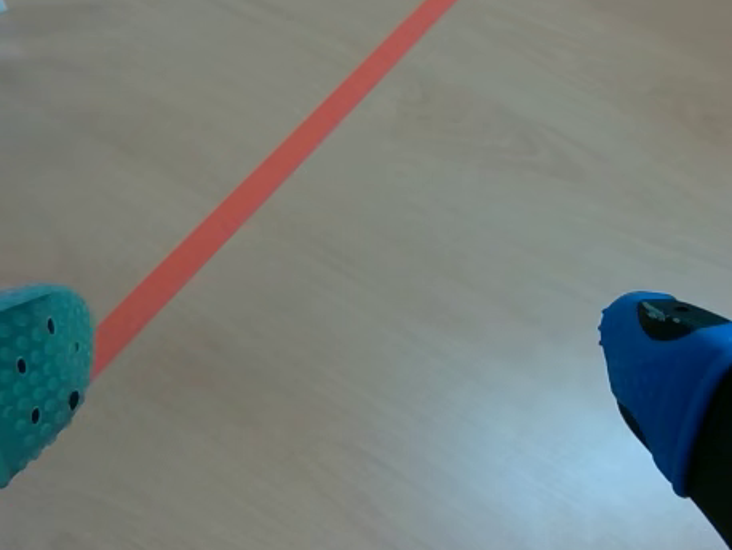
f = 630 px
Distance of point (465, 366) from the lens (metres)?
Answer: 0.328 m
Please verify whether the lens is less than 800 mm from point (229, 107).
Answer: Yes
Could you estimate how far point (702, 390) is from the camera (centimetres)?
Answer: 8.1 cm
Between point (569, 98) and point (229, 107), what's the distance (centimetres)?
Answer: 23.9 cm
